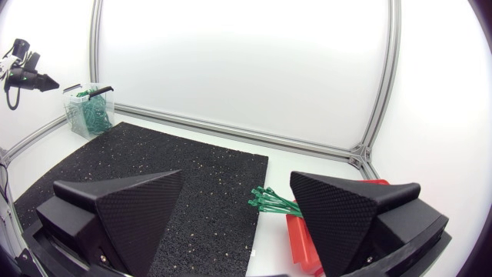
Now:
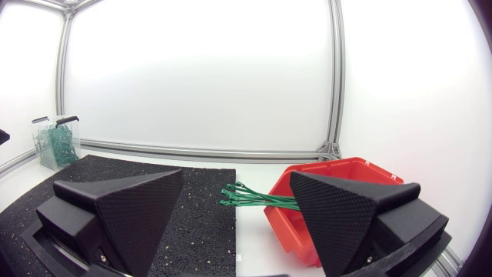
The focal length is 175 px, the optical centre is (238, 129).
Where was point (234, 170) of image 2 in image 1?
[266, 157]
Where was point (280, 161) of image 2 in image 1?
[313, 154]
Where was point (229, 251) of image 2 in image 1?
[246, 247]
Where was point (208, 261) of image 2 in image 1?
[226, 254]
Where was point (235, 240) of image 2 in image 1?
[254, 236]
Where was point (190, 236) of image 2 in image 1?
[214, 226]
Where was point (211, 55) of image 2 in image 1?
[259, 33]
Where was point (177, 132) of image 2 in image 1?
[216, 108]
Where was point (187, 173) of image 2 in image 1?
[220, 154]
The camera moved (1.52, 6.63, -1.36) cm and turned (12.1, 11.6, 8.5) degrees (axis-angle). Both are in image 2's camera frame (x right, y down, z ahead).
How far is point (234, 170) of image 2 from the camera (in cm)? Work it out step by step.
Match in image 1: (266, 157)
Lens distortion: small
Corrected for the turn = (266, 157) rotated by (-12.1, -11.6, -8.5) degrees = (238, 194)
Disparity in y = 194 − 170 = 24 px
Pixels from centre = 194 − 129 = 65 px
Depth = (focal length × move down − pixels from centre × move ahead) / disparity = (175 × 6.63 − 65 × (-1.36)) / 24 = (1160.25 − (-88.4)) / 24 = 1248.65 / 24 = 52.0 cm
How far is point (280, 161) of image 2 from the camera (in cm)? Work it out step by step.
Match in image 1: (313, 154)
Lens distortion: too large to triangulate
Estimated depth ≈ 61.3 cm
